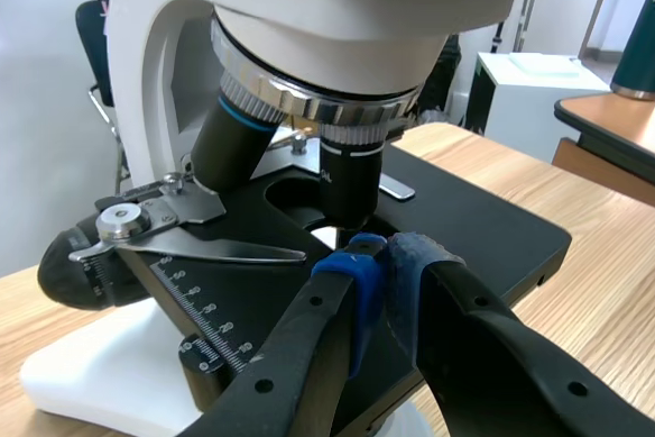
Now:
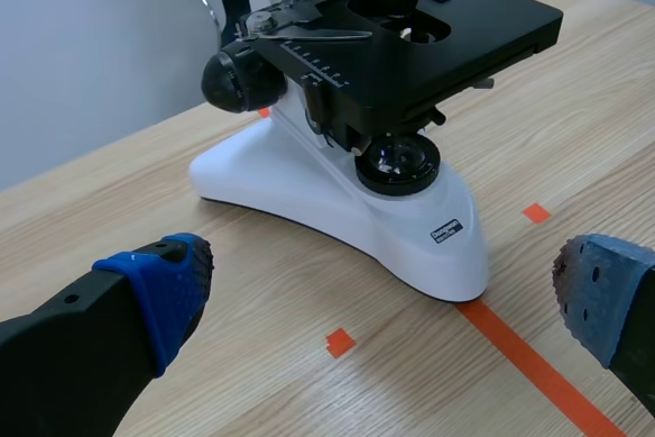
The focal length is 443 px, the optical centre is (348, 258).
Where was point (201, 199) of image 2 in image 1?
[37, 411]
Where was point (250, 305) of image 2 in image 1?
out of view
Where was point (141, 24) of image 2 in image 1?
[29, 134]
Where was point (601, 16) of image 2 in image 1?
[520, 174]
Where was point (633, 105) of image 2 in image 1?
[575, 275]
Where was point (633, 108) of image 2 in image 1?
[576, 279]
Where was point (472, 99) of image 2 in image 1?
hidden
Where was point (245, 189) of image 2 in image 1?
[103, 409]
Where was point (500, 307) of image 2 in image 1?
out of view
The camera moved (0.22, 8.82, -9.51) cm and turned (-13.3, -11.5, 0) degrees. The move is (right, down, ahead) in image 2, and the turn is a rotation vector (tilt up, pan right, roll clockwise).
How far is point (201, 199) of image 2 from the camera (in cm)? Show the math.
Same point in image 1: (37, 411)
Lens distortion: small
With the camera's turn undone = (37, 411) rotated by (13.3, 11.5, 0) degrees = (165, 293)
Parallax in y = 293 - 199 = 94 px
Pixels from centre = 293 - 258 = 35 px
Depth = (focal length * move down - pixels from centre * move ahead) / parallax = (443 * 8.82 - 35 * (-9.51)) / 94 = (3907.26 - (-332.85)) / 94 = 4240.11 / 94 = 45.1 cm
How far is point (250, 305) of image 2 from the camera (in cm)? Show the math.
Same point in image 1: out of view, so can't triangulate
Depth ≈ 36.6 cm
